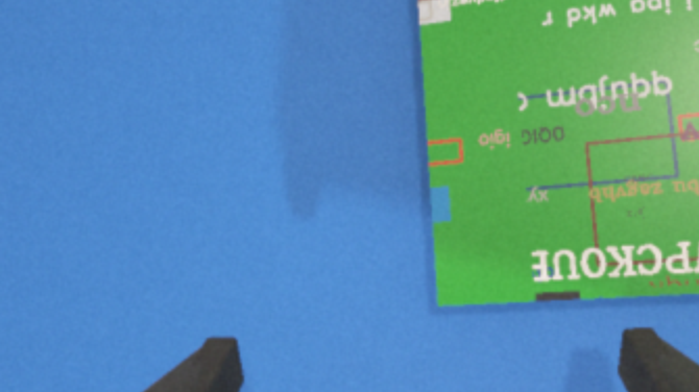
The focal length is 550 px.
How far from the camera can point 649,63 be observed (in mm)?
130

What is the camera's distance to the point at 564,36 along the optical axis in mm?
138

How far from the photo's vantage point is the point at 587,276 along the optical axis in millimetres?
129

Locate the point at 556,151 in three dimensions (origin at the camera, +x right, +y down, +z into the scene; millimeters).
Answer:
(53, -12, 135)

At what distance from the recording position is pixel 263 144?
17.4cm

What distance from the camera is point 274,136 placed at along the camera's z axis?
0.173 meters

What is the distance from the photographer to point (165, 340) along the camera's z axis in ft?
0.583

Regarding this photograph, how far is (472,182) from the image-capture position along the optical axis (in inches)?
5.58

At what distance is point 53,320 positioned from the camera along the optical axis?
0.192m

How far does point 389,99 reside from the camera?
0.162 metres
